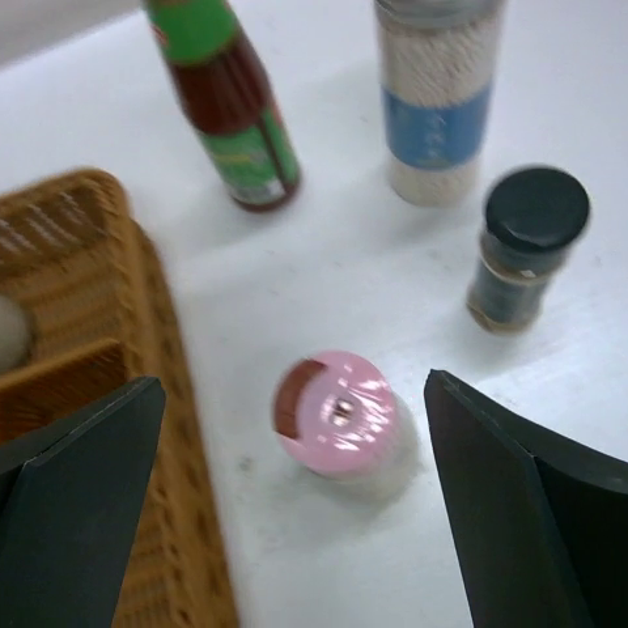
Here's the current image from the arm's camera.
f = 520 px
<question>How far should the hand move laterally to line up with the white-lidded jar at pixel [440, 45]? A rough figure will do. Spell it out.</question>
<answer>Right: six centimetres.</answer>
<question>Which is in closer range of the fingertips, the pink-lidded jar at pixel [340, 421] or the blue label?</question>
<answer>The pink-lidded jar.</answer>
<question>Distance the end effector must still advance to come level with the white-lidded jar at pixel [440, 45]? A rough figure will do. Spell it out.</question>
<answer>Fifteen centimetres.</answer>
